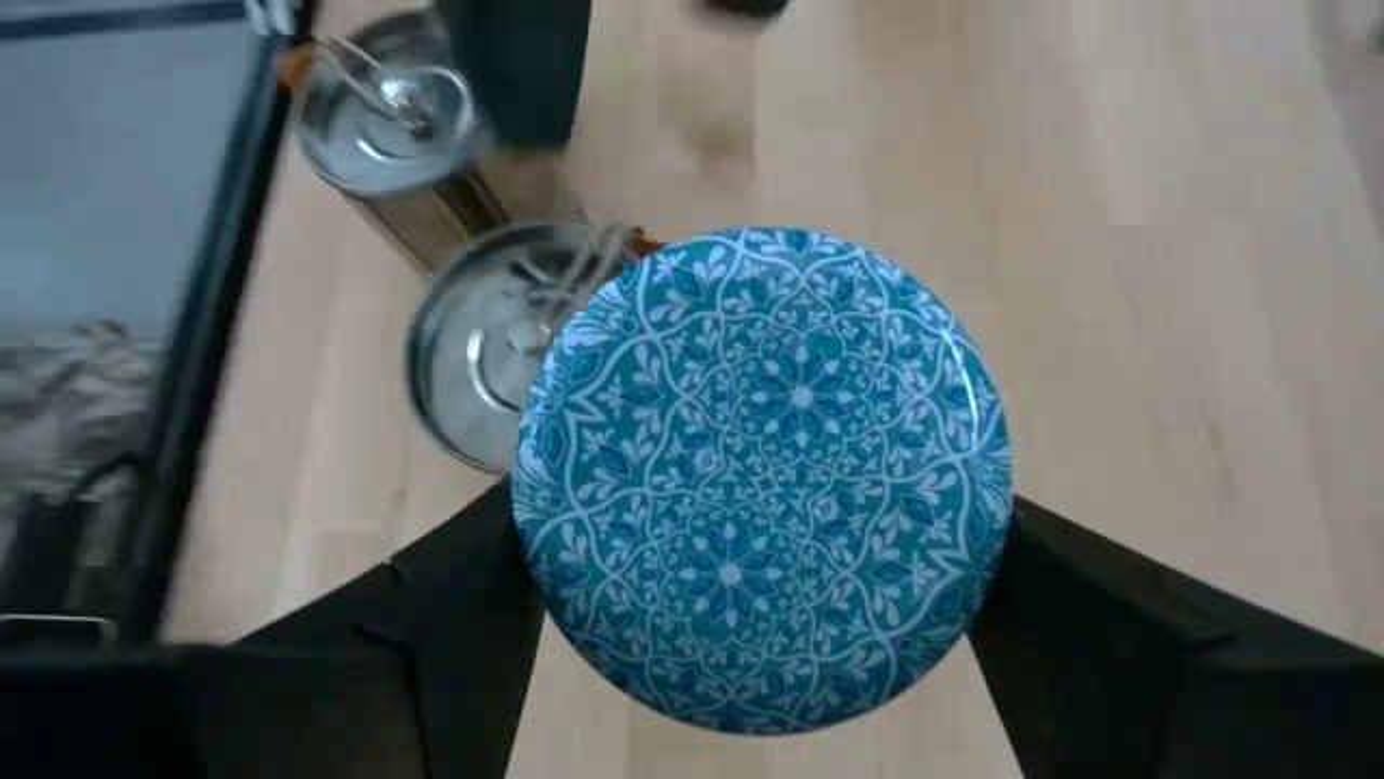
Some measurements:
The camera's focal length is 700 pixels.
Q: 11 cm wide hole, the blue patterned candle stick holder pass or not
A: yes
